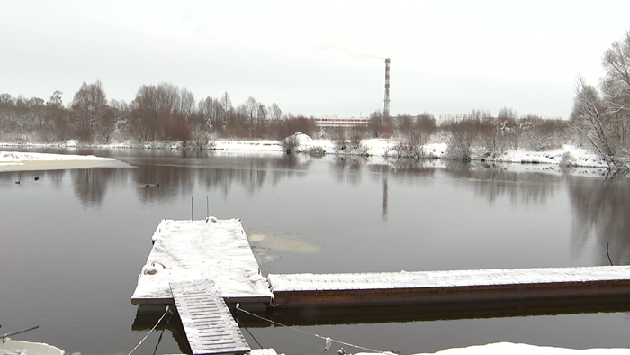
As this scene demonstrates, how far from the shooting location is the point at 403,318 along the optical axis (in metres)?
9.26

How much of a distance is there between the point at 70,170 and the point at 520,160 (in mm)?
42520

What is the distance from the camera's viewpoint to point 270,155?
60.2m

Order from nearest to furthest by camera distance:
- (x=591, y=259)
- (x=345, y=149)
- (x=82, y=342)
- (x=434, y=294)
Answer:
(x=82, y=342) → (x=434, y=294) → (x=591, y=259) → (x=345, y=149)

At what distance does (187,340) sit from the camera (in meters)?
7.40

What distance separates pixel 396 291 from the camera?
9.66 meters

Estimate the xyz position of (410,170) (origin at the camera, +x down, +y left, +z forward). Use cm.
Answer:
(-54, -765, 3919)

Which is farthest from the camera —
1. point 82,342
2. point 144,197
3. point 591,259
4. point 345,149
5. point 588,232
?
point 345,149

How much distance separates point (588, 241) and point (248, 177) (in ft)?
67.8

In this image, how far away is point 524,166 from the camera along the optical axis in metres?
46.5

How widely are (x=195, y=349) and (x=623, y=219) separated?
60.6ft

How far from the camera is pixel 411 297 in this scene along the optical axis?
9.75 meters

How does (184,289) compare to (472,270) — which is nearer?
(184,289)

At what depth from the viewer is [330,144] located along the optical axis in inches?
2793

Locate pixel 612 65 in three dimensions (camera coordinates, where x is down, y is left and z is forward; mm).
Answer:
(-9125, -24223, 40000)

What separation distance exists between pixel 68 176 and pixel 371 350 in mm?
27228

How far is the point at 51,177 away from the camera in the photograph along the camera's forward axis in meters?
29.1

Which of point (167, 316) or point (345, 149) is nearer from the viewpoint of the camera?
point (167, 316)

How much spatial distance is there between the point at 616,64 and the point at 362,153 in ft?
96.8

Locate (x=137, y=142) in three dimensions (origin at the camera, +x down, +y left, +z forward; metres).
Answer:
(-5.48, 28.11, 77.69)

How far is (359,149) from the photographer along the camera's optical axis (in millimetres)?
63094

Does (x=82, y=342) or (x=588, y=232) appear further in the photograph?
(x=588, y=232)

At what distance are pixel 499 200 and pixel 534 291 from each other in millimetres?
14199
